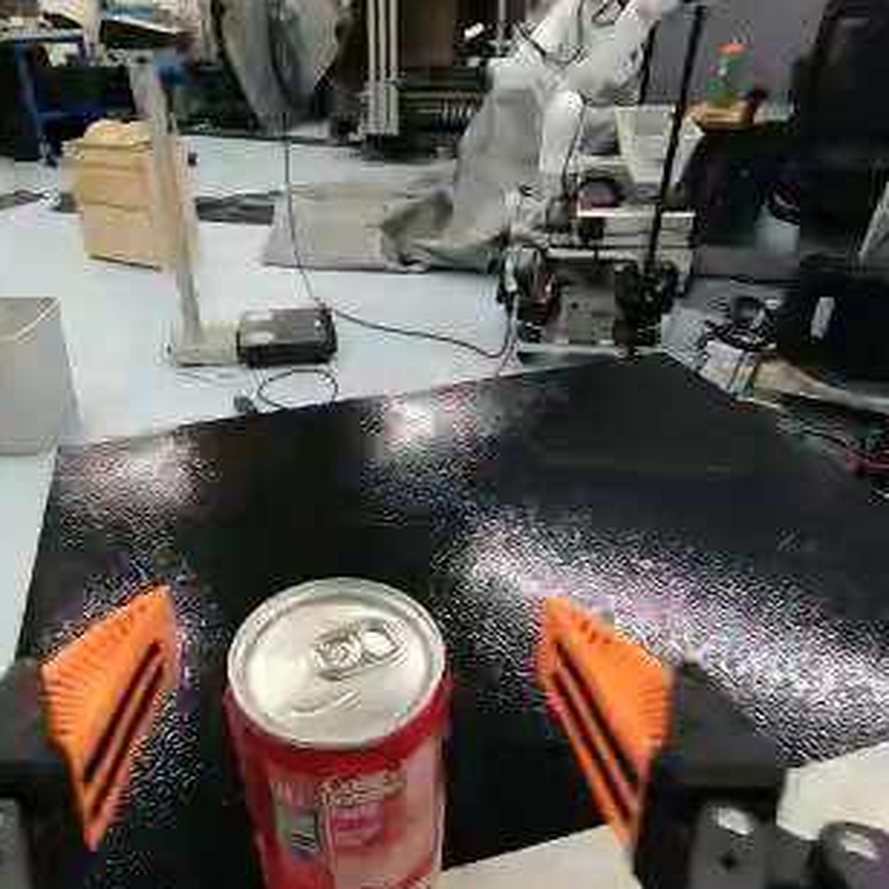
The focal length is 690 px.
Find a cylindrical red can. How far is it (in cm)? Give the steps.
Position in the image: (342, 659)
Endpoints: (241, 764), (440, 764)
Span in the image = 440 − 241 = 199 px
Actual span ≈ 5.0 cm
Depth = focal length × actual span / span in the image = 690 × 5.0 / 199 = 17.3 cm
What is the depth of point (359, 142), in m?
5.880
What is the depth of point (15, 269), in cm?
348.2
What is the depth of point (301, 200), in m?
4.186
